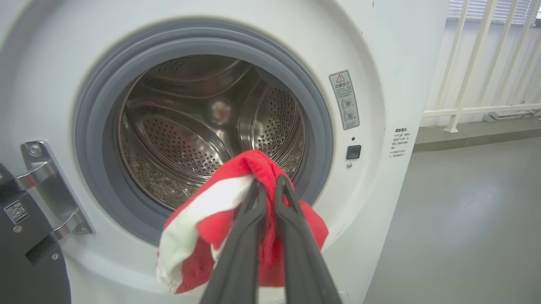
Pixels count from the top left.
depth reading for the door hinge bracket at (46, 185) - 0.218 meters
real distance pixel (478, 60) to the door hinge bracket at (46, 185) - 1.857 meters
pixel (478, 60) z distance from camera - 1.157 meters
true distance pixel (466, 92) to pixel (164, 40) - 1.736 meters
